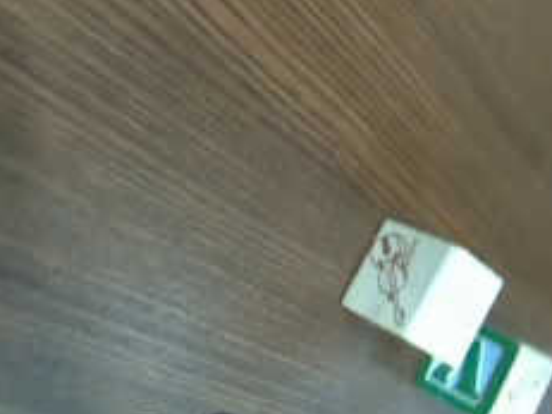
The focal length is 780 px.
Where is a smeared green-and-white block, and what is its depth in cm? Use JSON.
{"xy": [491, 386], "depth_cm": 25.2}
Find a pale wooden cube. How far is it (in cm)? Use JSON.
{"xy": [421, 290], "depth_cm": 21.8}
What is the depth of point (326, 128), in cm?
21.5
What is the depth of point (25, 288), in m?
0.17
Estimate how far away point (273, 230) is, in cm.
21.3
